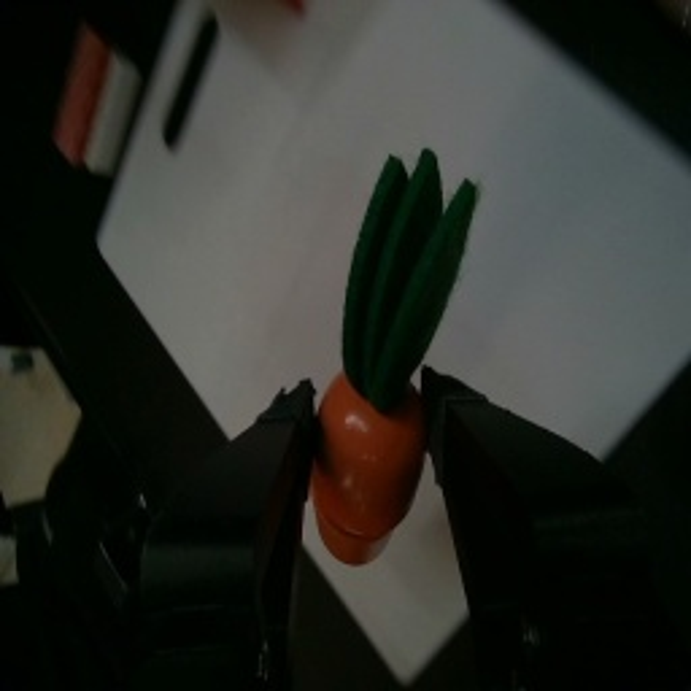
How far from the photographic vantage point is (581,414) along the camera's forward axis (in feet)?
0.703

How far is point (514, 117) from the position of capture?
0.724 feet

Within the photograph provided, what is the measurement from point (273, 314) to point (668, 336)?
0.734ft

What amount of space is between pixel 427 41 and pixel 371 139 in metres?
0.050

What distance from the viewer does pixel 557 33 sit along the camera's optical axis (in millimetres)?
210

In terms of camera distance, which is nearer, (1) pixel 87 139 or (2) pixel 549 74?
(2) pixel 549 74

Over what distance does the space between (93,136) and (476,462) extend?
362mm

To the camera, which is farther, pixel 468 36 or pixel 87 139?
pixel 87 139

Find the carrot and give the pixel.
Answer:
[365,465]

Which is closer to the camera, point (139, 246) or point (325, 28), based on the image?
point (325, 28)

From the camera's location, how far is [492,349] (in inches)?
9.12

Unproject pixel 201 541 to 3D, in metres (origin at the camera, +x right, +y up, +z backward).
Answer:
(-0.025, -0.025, -0.072)

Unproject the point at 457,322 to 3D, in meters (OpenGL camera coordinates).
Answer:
(0.062, 0.009, -0.239)

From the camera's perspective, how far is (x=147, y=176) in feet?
1.115

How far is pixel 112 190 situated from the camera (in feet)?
1.176

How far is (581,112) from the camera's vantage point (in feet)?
0.679

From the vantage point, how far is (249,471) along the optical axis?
8.9 cm

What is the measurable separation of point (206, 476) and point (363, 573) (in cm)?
21.1
